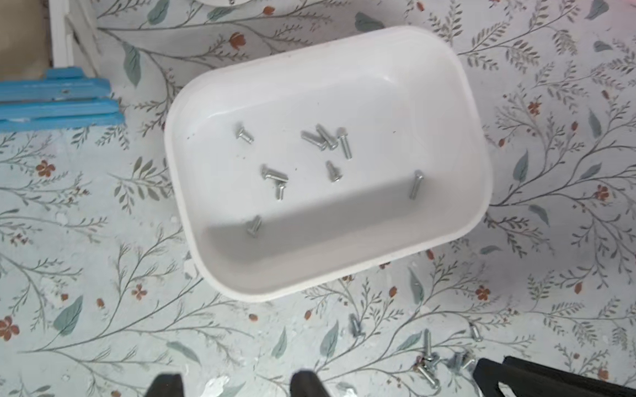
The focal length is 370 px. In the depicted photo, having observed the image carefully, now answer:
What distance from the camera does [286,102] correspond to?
33.6cm

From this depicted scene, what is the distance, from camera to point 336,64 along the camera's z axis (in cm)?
32.3

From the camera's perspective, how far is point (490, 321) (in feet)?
1.274

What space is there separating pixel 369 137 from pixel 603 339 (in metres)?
0.289

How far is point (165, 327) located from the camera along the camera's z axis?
11.87 inches

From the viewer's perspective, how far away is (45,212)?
27.6 centimetres

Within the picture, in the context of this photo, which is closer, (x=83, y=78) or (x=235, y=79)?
(x=83, y=78)

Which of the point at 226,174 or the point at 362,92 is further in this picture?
the point at 362,92

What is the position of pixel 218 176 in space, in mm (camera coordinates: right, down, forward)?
(-91, -19, 319)

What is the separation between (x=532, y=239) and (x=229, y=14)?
351 millimetres

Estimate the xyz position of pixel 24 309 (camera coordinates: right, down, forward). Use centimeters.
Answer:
(-24.0, 8.6, 26.8)

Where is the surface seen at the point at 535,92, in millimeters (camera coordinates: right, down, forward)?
(209, -100, 413)

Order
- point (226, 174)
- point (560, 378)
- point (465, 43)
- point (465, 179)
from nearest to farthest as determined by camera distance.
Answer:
point (560, 378) < point (226, 174) < point (465, 179) < point (465, 43)

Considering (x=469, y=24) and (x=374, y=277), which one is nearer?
(x=374, y=277)

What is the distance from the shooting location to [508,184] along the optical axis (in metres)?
0.400

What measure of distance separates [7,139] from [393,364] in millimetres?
384

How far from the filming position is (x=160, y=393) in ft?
0.257

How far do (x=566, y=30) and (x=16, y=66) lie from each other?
509 millimetres

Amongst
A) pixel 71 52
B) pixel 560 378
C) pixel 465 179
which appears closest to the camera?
pixel 71 52

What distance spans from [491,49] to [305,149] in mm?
213

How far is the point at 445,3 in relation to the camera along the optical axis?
390mm

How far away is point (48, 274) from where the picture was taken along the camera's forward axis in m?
0.275

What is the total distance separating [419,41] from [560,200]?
8.53 inches
